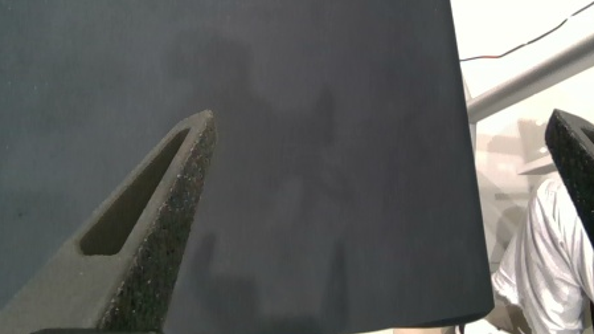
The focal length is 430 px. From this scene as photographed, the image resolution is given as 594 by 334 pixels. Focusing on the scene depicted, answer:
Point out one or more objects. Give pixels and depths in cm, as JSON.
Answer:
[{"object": "metal stand", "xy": [574, 57], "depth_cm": 71.1}]

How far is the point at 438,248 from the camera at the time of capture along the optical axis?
373 mm

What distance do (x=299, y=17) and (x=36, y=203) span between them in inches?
9.96

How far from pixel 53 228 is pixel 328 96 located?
9.09 inches

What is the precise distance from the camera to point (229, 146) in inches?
13.91

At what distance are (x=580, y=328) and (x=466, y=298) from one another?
25.04 inches

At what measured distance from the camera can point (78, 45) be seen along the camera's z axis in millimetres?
344

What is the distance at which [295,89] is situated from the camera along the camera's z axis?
37.4 cm

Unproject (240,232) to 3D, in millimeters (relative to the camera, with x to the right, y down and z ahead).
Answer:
(-43, 50, 343)

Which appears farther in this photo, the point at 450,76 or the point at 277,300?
the point at 450,76

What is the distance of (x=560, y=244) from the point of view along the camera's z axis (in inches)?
29.68

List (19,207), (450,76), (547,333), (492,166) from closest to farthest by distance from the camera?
(19,207) → (450,76) → (547,333) → (492,166)

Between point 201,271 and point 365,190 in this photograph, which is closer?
point 201,271

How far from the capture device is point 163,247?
9.2cm

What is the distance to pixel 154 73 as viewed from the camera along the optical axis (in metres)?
0.35

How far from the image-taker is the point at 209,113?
0.394 ft

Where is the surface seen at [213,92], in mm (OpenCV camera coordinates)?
(-67, -62, 359)

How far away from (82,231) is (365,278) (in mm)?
298
